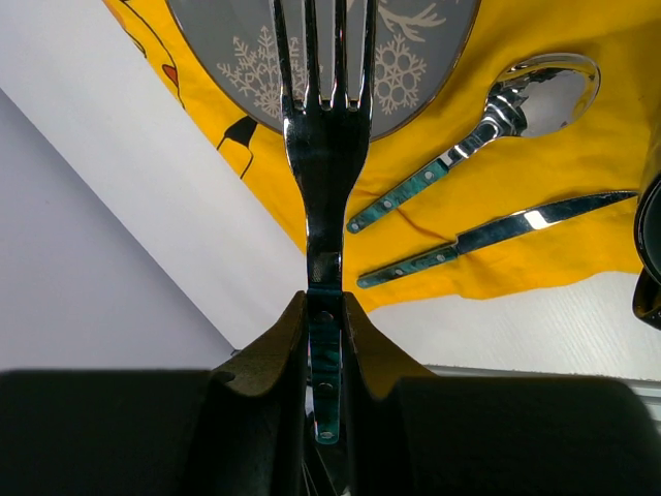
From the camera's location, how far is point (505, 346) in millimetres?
352

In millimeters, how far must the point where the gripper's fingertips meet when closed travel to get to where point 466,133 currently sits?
150

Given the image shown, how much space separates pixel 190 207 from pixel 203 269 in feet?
0.424

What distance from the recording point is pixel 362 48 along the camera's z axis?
0.360 ft

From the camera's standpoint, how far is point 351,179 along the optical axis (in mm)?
121

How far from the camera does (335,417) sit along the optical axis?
15.4cm

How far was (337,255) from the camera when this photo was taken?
131 millimetres

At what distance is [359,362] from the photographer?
0.081m

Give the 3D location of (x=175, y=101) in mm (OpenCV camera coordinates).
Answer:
(-144, -134, 370)

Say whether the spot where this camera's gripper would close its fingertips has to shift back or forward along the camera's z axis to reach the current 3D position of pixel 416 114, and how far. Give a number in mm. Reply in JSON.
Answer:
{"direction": "forward", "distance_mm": 81}

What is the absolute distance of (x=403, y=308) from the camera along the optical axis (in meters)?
0.392

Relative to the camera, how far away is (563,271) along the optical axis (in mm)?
264

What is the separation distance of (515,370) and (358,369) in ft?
1.117

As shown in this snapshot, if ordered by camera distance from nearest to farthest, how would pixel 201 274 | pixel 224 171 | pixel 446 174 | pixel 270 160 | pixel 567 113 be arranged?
pixel 567 113, pixel 446 174, pixel 270 160, pixel 224 171, pixel 201 274

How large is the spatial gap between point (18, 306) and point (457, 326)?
1.933ft

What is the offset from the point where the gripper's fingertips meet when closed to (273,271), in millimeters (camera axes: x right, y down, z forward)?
(-67, 10, 329)

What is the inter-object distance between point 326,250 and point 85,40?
0.398 metres

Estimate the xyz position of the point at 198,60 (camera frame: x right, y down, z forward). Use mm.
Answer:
(-96, -135, 290)

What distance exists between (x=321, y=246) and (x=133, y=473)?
0.104 m

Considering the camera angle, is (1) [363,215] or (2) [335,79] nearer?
(2) [335,79]

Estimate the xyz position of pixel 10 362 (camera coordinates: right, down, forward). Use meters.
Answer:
(-0.441, 0.157, 0.549)

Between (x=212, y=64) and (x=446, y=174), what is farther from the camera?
(x=212, y=64)

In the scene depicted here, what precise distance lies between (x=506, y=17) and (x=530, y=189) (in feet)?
0.319

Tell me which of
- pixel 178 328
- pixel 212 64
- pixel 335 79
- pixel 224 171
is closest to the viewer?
pixel 335 79

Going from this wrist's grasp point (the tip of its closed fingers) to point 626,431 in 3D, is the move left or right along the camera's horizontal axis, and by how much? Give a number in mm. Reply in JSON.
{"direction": "right", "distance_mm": 25}

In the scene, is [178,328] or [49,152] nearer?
[49,152]

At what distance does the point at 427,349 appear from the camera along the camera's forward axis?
1.370 ft
